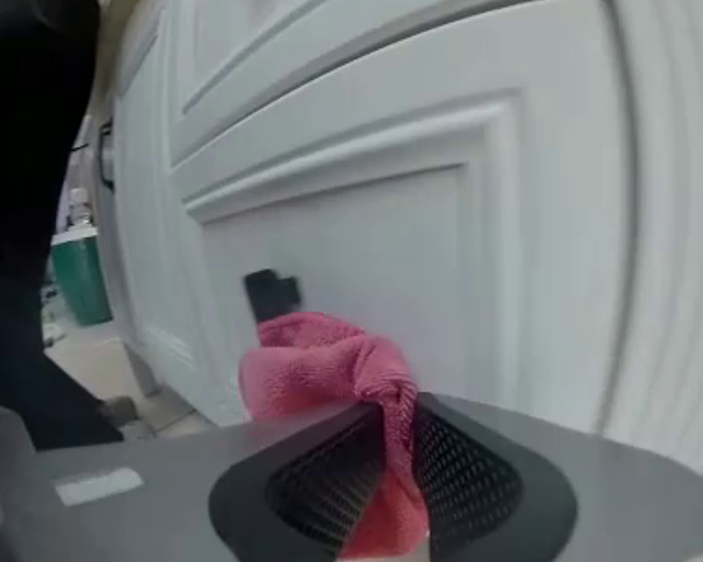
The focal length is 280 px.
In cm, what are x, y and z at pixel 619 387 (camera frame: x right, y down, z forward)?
(9.6, 4.3, 7.2)

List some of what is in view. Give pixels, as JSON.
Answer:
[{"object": "pink cloth", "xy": [328, 368]}]

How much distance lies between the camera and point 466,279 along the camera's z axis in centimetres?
9.7

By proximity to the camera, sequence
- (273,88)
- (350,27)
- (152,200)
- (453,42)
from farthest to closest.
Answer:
1. (152,200)
2. (273,88)
3. (350,27)
4. (453,42)

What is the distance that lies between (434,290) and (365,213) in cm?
4.3

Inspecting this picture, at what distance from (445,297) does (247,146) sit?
13.4 centimetres

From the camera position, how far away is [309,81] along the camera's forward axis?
0.378 feet

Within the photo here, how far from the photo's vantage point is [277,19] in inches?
4.54

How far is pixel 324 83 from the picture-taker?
0.107 meters

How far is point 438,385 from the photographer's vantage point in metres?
0.119

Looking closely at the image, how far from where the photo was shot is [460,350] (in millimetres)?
108

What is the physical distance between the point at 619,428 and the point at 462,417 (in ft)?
0.231

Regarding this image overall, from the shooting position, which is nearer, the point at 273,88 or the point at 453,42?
the point at 453,42

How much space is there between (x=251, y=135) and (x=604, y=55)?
163 millimetres

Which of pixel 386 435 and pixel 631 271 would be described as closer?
pixel 631 271

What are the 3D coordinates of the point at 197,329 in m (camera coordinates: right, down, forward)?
(-0.159, 0.051, 0.282)

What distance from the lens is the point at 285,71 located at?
0.121 m

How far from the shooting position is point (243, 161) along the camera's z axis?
0.155 meters
